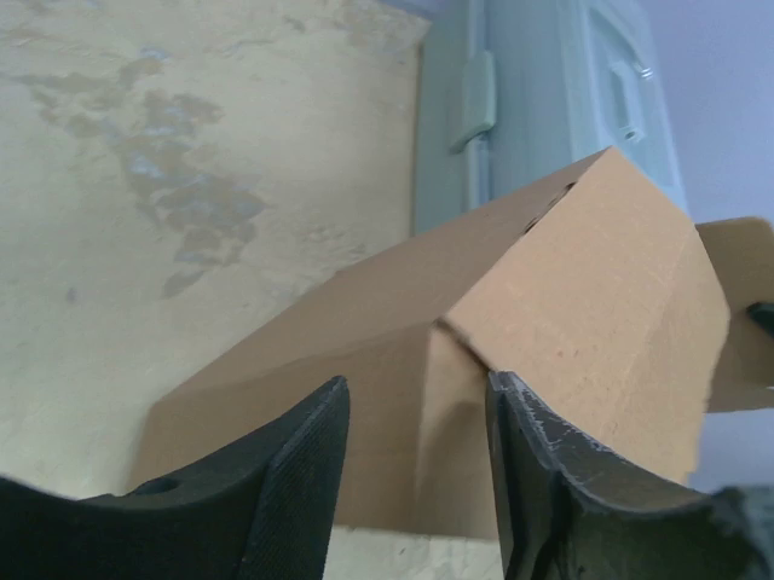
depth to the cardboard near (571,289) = 195 millimetres
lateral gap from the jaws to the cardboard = 52 millimetres right
